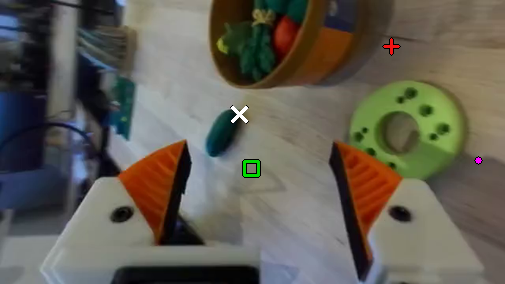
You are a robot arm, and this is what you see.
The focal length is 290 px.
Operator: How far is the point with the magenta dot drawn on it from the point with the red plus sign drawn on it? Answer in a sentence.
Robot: The point with the magenta dot drawn on it and the point with the red plus sign drawn on it sit about 4.9 in from each other.
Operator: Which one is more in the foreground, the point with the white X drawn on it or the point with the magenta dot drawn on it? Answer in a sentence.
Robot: Between the point with the white X drawn on it and the point with the magenta dot drawn on it, the one more in the foreground is the point with the magenta dot drawn on it.
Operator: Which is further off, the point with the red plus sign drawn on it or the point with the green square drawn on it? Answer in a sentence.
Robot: In terms of distance to the camera, between the point with the red plus sign drawn on it and the point with the green square drawn on it the larger belongs to the point with the green square drawn on it.
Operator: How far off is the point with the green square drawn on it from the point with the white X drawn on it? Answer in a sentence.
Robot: A string stretched from the point with the white X drawn on it to the point with the green square drawn on it would measure 3.4 in.
